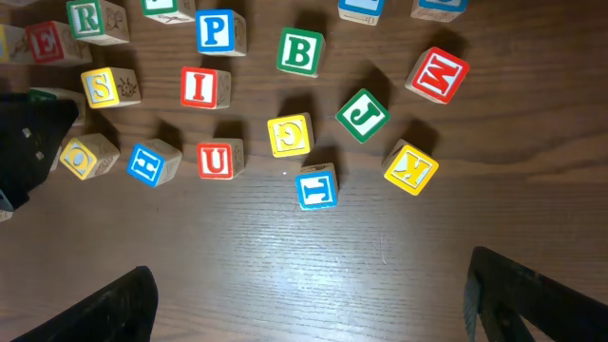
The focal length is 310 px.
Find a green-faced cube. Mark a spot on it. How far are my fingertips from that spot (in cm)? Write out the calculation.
Where the fingertips would meet: pixel (300, 282), depth ≈ 9.5 cm
Green-faced cube: pixel (362, 115), depth ≈ 22.9 cm
Forward = object depth − fingertip depth = 22.9 − 9.5 = 13.4 cm
Right of the fingertips ≈ 4.6 cm
Down from the fingertips ≈ -7.5 cm
Total distance = √(forward² + right² + down²) = √(13.4² + 4.6² + (-7.5)²) = 16.0 cm
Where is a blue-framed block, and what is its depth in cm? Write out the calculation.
Position in the image: (146, 162)
Edge pixels: (131, 158), (161, 172)
Size in the image = √((161 − 131)² + (172 − 158)²) = 33 px
Real size ≈ 3.0 cm
Depth = focal length × real size / size in the image = 310 × 3.0 / 33 = 28.2 cm
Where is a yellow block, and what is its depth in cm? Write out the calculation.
Position in the image: (412, 169)
Edge pixels: (394, 158), (428, 181)
Size in the image = √((428 − 394)² + (181 − 158)²) = 41 px
Real size ≈ 3.1 cm
Depth = focal length × real size / size in the image = 310 × 3.1 / 41 = 23.4 cm
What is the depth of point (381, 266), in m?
0.287
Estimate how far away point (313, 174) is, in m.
0.245
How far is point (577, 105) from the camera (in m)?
0.231
